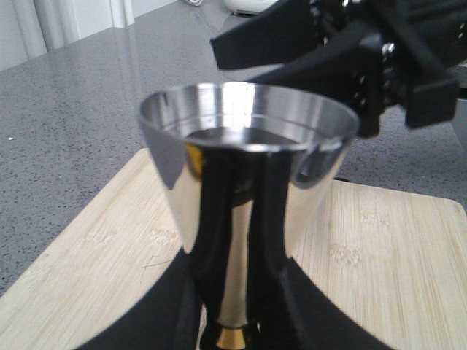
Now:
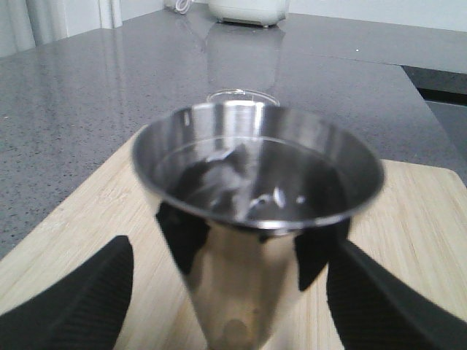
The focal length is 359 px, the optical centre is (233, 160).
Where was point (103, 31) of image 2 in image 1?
[116, 31]
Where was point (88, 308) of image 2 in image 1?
on the gripper
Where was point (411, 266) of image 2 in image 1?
[395, 327]
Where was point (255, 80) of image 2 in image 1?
hidden
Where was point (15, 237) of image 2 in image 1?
[5, 280]
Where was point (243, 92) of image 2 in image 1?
hidden
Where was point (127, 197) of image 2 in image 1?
[112, 240]
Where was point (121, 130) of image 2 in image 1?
[120, 151]
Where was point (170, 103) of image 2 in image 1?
hidden
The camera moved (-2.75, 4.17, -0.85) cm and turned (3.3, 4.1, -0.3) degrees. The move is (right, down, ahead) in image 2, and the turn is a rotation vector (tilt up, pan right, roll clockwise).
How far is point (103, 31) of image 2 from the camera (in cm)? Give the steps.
Match in image 1: (116, 31)
Lens distortion: small
Without the rotation = (116, 31) rotated by (-3.3, -4.1, 0.3) degrees = (90, 50)
Shift in y = 50 − 31 = 19 px
Pixels from centre = 50 − 160 = -110 px
Depth = (focal length × move down − pixels from centre × move ahead) / shift = (359 × 4.17 − (-110) × (-0.85)) / 19 = (1497.03 − 93.5) / 19 = 1403.53 / 19 = 73.9 cm
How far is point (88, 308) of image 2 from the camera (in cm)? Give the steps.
Match in image 1: it moves with the camera, so can't triangulate
Depth ≈ 8.2 cm
